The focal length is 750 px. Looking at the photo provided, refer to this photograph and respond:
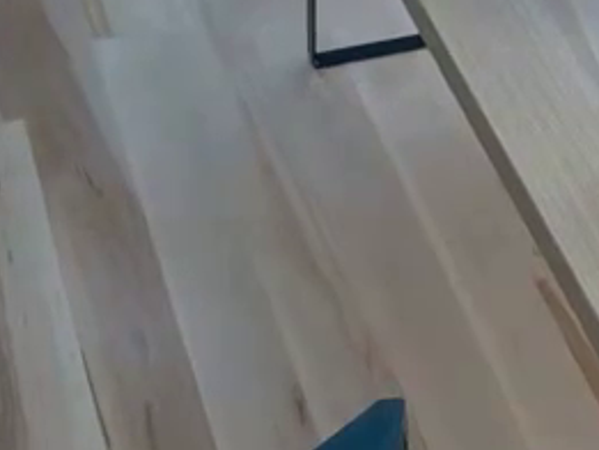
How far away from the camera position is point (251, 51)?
0.471 metres

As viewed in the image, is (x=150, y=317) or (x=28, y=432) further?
(x=150, y=317)

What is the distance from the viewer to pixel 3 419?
0.347 meters

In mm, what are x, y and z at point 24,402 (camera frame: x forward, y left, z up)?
(351, 117, -79)

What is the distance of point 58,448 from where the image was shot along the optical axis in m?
0.339

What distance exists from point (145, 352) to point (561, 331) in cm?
20.3

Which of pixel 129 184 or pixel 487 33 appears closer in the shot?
pixel 487 33

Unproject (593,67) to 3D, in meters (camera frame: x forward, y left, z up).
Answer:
(0.266, -0.108, 0.059)

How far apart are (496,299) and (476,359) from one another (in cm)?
3.7

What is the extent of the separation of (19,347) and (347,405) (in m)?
0.149

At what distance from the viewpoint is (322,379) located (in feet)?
1.158

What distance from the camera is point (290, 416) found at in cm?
34.3

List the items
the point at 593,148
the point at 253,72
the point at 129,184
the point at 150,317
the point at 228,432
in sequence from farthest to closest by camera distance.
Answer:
the point at 253,72 → the point at 129,184 → the point at 150,317 → the point at 228,432 → the point at 593,148

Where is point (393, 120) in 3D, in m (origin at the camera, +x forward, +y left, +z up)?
(0.442, -0.057, 0.061)

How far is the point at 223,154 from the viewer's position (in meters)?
0.428

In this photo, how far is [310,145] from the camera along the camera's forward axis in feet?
1.417

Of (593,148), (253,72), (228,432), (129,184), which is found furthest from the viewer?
(253,72)

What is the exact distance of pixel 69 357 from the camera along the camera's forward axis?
1.192 ft

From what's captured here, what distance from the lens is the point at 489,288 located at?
0.379 metres

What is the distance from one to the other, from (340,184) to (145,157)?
10.3cm

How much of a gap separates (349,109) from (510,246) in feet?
0.415

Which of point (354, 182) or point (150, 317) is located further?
point (354, 182)

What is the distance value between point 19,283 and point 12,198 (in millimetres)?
50
